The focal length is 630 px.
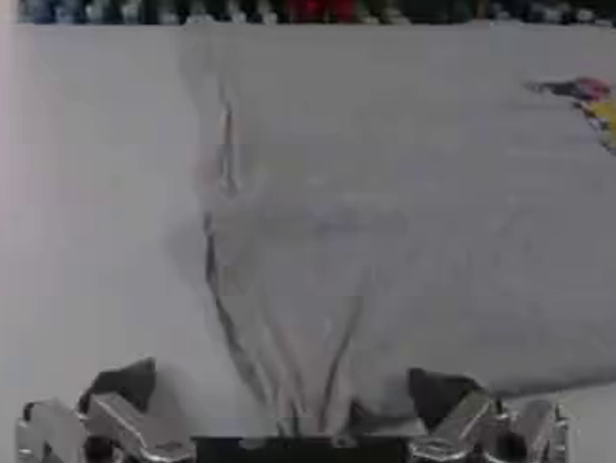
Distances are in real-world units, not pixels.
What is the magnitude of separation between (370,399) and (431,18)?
50.94 inches

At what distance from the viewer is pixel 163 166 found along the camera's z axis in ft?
1.051

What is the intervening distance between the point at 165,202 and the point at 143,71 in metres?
0.159

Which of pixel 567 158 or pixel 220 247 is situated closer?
pixel 220 247

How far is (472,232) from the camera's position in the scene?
0.298 meters

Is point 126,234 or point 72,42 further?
point 72,42

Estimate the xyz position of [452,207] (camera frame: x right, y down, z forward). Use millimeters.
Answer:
(69, -12, 314)

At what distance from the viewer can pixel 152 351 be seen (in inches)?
8.64

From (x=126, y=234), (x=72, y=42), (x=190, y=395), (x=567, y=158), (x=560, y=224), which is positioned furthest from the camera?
(x=72, y=42)

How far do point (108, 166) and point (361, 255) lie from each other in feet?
0.457

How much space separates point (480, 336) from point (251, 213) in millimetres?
114

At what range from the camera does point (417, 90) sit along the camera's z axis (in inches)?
16.86

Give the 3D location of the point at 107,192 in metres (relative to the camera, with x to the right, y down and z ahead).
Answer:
(-0.098, -0.019, 0.297)

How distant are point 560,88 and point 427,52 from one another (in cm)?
9.7

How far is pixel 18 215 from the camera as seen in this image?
0.276 m

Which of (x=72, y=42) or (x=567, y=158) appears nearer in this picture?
(x=567, y=158)

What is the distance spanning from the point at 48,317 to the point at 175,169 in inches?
4.53

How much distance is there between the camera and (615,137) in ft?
1.299

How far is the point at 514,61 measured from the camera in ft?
1.593

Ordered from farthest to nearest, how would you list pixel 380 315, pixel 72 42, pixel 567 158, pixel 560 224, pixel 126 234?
pixel 72 42
pixel 567 158
pixel 560 224
pixel 126 234
pixel 380 315

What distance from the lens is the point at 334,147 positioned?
1.164 ft

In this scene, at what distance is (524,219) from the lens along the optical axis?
31.2 centimetres

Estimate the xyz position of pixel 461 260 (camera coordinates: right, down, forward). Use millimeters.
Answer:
(65, 13, 278)
